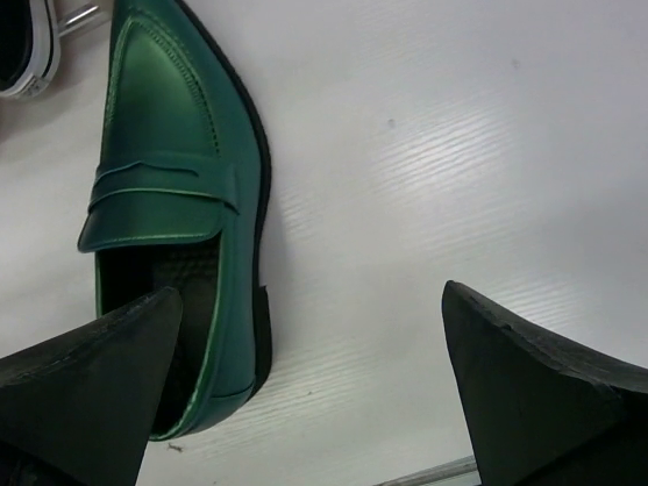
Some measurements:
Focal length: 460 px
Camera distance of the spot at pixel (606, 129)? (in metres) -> 0.298 m
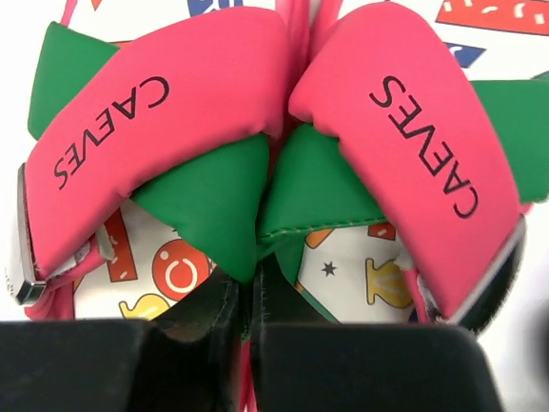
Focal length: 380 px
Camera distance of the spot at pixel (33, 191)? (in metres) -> 0.118 m
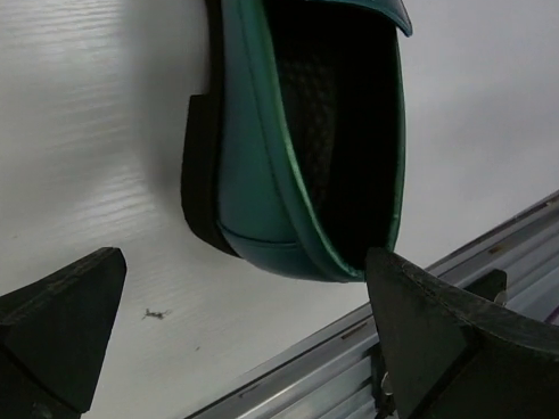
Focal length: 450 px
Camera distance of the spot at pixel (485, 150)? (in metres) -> 0.413 m
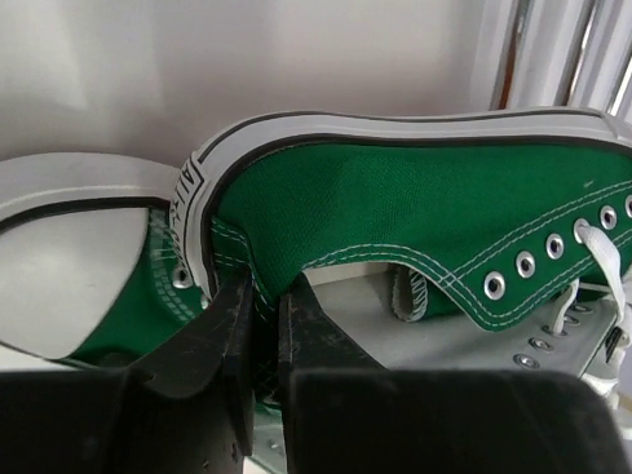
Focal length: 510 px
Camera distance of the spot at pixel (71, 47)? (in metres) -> 0.166 m
